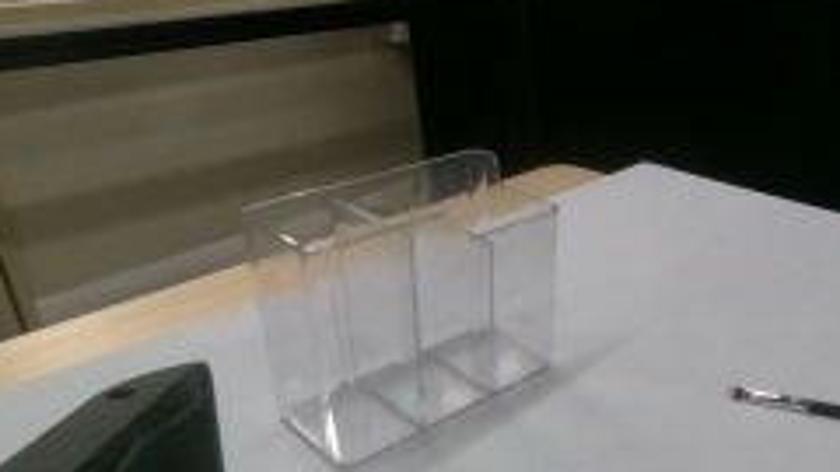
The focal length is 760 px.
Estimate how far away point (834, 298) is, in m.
0.444
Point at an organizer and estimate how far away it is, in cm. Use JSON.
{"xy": [400, 256], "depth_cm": 28.9}
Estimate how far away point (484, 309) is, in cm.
33.1
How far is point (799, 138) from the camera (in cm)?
98.8
